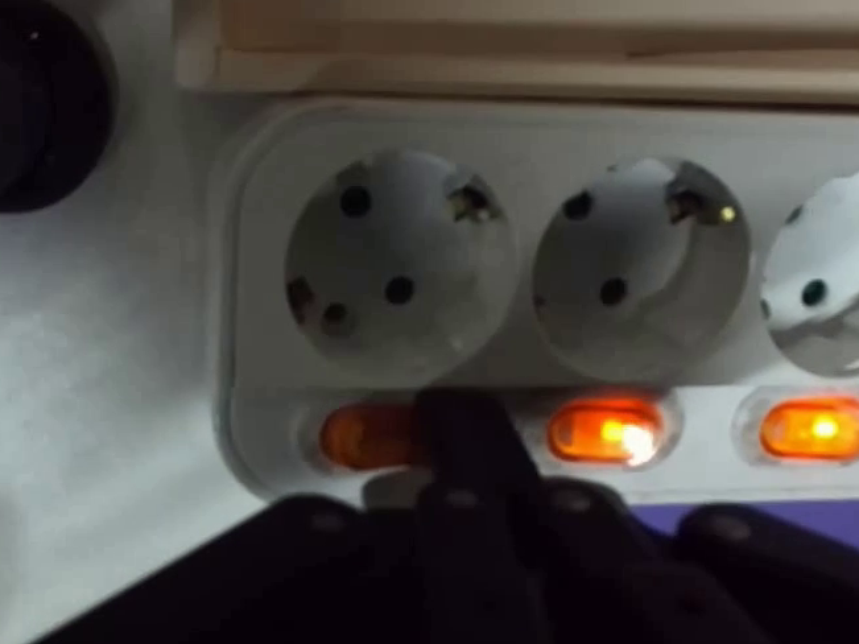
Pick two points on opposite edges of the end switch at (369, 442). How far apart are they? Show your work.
Real size ≈ 1.2 cm
Edges: (365, 404), (372, 470)
Apparent size = √((372 - 365)² + (470 - 404)²) = 66 px
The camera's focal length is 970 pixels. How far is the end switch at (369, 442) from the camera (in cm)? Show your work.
Distance from the camera = focal length × real size / apparent size = 970 × 1.2 / 66 = 17.6 cm
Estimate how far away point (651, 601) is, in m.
0.10
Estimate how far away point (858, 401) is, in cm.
18.2
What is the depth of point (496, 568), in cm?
10.5
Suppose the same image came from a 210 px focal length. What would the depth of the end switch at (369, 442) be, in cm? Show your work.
Distance from the camera = focal length × real size / apparent size = 210 × 1.2 / 66 = 3.8 cm
